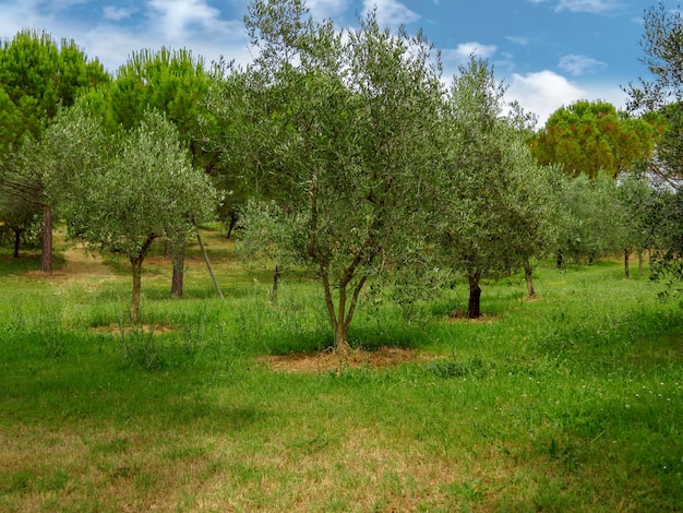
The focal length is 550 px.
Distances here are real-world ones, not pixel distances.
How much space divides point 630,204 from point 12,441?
48.1 feet

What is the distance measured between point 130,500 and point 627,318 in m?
15.6

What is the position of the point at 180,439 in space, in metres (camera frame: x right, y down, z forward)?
(-2.51, 2.86, 8.55)

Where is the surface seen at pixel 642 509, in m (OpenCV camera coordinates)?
(3.30, 2.78, 6.02)

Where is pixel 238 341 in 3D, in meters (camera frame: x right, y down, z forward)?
(-3.05, 2.51, 16.22)

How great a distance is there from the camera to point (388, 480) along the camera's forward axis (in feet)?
22.4

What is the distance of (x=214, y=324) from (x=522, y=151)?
1307 cm

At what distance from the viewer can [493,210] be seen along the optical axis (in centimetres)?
2003

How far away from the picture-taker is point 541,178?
21.8 metres

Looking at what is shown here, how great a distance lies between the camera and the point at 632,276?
142 ft

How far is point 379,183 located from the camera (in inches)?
498

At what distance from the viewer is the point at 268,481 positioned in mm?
6898

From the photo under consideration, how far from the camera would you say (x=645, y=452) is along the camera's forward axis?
24.0ft

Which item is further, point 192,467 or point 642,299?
point 642,299

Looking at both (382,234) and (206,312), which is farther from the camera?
(206,312)

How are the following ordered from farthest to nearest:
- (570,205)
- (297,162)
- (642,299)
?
1. (570,205)
2. (642,299)
3. (297,162)

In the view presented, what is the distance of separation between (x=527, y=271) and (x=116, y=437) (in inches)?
778

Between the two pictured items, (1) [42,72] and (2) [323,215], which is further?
(1) [42,72]

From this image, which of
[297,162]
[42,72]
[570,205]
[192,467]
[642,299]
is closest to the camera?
[192,467]

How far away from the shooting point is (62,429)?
921 cm

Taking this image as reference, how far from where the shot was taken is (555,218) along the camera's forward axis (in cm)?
2481

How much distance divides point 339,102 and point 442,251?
837cm

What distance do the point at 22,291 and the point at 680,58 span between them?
113ft
